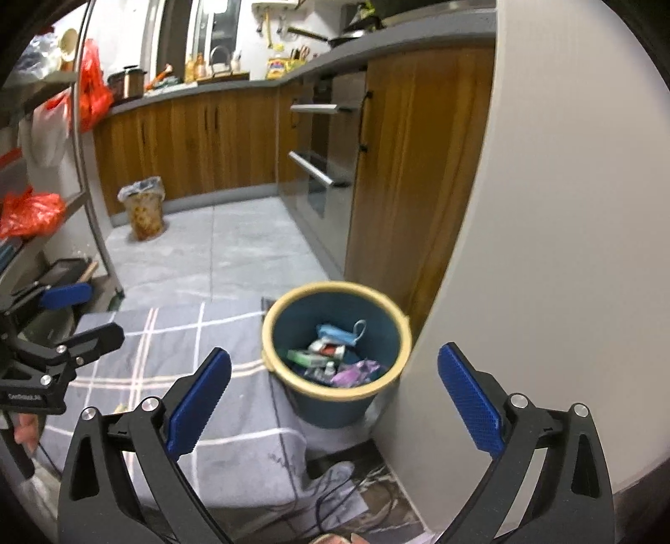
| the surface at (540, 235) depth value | 14.2 cm. |
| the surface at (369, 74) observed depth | 44.3 cm. |
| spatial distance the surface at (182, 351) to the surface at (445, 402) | 43.7 cm. |
